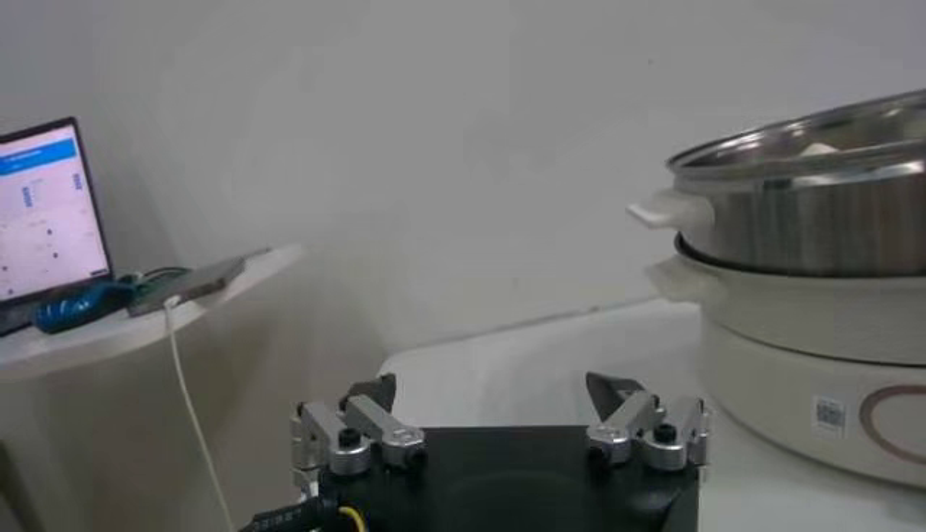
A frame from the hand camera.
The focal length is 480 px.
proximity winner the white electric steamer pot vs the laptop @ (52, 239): white electric steamer pot
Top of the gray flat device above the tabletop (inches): 9
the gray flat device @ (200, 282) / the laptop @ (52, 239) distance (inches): 16
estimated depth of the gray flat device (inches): 17
